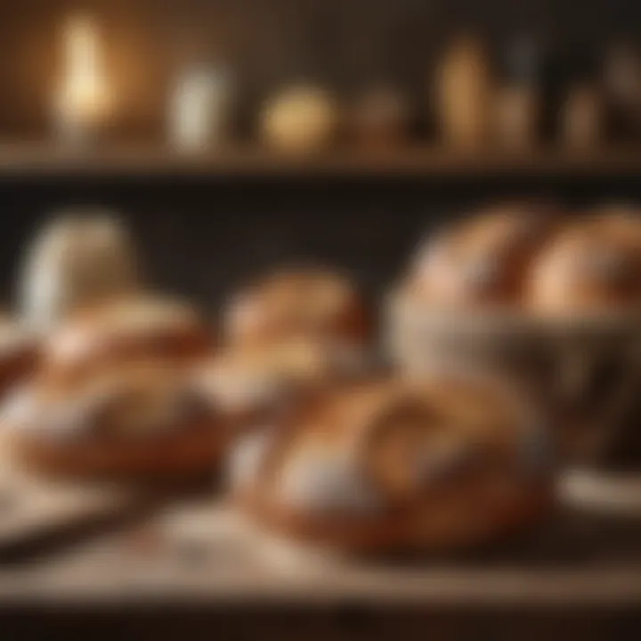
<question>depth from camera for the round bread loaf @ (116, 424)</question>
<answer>1.49 metres.</answer>
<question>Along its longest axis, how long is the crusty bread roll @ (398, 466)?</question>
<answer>0.21 metres.</answer>
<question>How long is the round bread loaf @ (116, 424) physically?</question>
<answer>0.16 metres.</answer>
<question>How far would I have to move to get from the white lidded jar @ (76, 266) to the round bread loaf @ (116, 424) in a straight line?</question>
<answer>0.60 metres.</answer>
